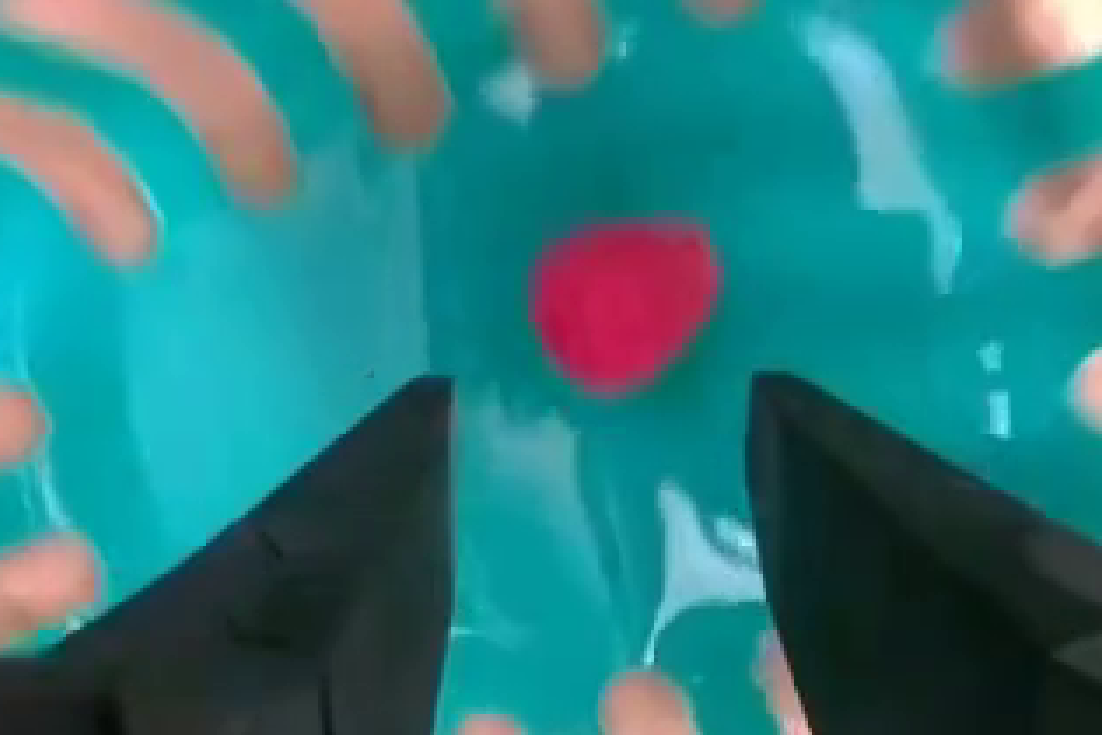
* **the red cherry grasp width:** 0.03 m
